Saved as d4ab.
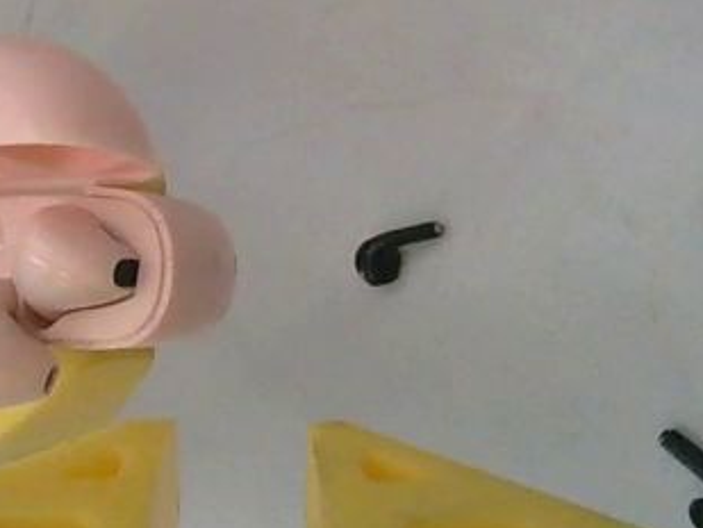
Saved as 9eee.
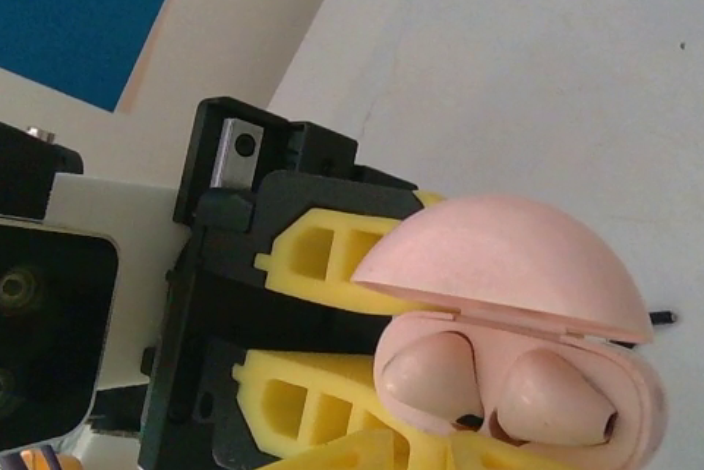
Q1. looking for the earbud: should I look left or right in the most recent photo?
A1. right

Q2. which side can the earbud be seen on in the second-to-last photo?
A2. left

